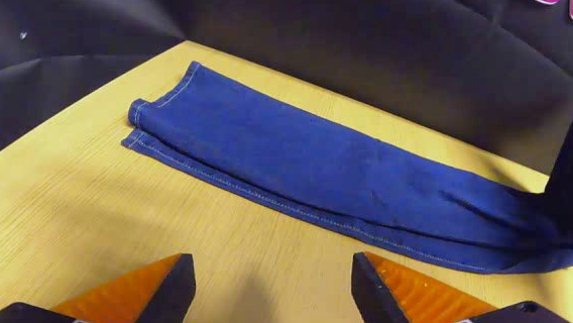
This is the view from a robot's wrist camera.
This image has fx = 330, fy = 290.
Question: Nearer to camera: the table @ 55,230, or the jeans @ 328,171? Use a full sentence.
Answer: Measured from the camera, the closer of the table @ 55,230 and the jeans @ 328,171 is the table.

Question: In terms of distance from the camera, by what margin does point 267,18 exceed point 69,204? Use a full sentence.
Answer: Point 267,18 is farther from the camera than point 69,204 by 208 mm.

Question: Which lies at a shorter distance from the camera: point 305,120 or point 194,188? Use a full sentence.
Answer: When point 305,120 and point 194,188 are compared by distance to the camera, the closer is point 194,188.

Question: Out of point 424,44 and point 127,303, which is closer in? Use a full sentence.
Answer: Of point 424,44 and point 127,303, the lower depth value goes to point 127,303.

Question: Tell me the distance from the viewpoint to point 228,77. Use a full sentence.
Answer: Point 228,77 sits 514 mm from the camera.

